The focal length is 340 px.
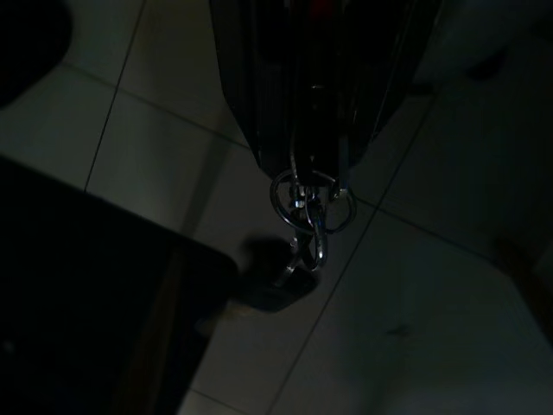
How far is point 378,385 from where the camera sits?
0.852 m

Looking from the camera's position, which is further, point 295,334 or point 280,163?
point 295,334

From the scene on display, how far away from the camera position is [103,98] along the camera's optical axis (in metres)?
0.734

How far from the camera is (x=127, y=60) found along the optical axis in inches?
27.91

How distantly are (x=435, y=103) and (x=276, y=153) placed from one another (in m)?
0.696

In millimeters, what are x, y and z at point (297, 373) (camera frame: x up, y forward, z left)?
(-404, 859, -53)

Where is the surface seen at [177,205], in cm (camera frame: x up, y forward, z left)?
(1.8, 77.1, 22.3)

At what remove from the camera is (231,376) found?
0.875 m

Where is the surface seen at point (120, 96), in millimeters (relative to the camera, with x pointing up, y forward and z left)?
(251, 728, 335)

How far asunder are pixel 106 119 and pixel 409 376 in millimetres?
933

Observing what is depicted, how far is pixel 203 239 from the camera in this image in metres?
0.785

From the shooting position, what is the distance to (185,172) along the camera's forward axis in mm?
751

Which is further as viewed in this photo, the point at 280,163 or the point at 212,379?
the point at 212,379

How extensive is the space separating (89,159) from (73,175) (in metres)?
0.059

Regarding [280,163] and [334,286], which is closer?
[280,163]

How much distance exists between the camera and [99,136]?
0.754 metres

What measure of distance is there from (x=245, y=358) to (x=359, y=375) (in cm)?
28.8

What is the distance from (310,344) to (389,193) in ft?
1.350

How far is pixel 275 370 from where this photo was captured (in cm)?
86.1

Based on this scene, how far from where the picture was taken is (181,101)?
719 mm

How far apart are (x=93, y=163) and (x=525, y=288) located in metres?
0.885
